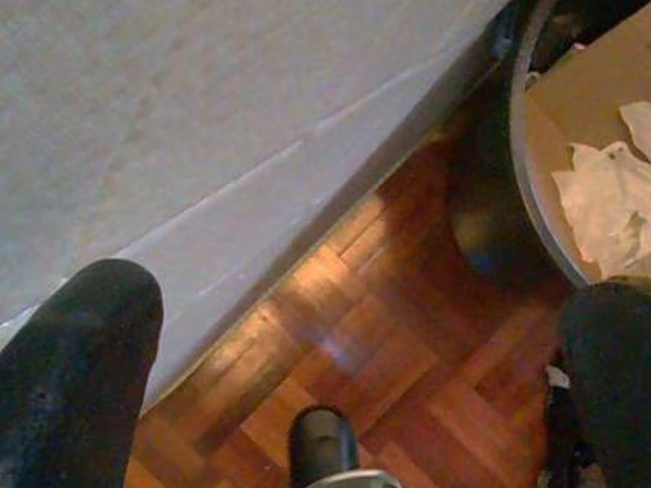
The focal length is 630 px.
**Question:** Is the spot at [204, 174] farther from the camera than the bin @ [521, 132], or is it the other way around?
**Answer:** That's the bin @ [521, 132].

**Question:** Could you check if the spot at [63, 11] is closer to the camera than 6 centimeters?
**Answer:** No.

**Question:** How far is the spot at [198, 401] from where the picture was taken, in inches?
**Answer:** Roughly 24.3 inches from the viewpoint.

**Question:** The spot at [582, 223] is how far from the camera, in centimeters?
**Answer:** Its depth is about 50.1 centimeters.

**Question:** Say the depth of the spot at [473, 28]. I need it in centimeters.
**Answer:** Depth: 35.6 centimeters.

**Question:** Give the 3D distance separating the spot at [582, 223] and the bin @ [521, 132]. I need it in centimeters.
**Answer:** About 16.1 centimeters, straight-line.

